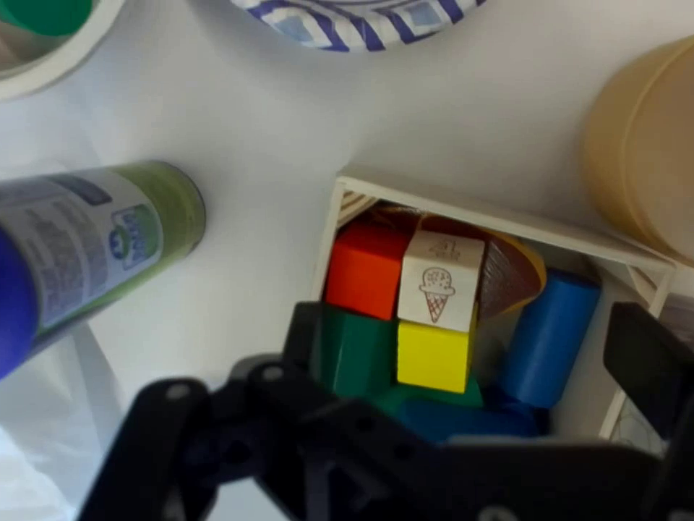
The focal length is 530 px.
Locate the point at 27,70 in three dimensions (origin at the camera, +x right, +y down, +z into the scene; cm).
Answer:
(-11.0, -6.5, 18.6)

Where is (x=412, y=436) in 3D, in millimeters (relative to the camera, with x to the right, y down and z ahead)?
(11, 30, 89)

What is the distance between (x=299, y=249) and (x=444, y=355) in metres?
0.088

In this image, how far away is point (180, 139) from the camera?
0.249m

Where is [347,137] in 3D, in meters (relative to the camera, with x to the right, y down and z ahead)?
(0.000, -0.056, 0.245)

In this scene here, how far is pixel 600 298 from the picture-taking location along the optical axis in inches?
9.27

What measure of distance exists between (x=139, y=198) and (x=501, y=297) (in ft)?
0.506

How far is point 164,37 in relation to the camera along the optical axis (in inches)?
9.39

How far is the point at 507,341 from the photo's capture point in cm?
26.2

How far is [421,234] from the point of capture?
22.8 centimetres

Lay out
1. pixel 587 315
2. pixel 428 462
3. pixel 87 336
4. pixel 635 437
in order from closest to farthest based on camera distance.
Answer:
1. pixel 428 462
2. pixel 635 437
3. pixel 587 315
4. pixel 87 336

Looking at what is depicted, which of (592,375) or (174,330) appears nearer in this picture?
(592,375)

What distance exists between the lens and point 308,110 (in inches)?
9.55

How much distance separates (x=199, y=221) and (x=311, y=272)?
0.189 ft

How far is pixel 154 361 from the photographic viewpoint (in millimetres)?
277

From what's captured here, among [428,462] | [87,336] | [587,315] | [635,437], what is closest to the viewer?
[428,462]

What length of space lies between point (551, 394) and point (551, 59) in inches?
5.92

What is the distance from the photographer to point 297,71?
0.239m

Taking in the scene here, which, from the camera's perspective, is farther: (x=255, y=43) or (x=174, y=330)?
(x=174, y=330)

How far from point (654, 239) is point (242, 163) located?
0.180 m

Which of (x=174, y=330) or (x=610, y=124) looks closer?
(x=610, y=124)

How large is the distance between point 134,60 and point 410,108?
4.94 inches

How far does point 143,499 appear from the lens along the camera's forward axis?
8.2 centimetres
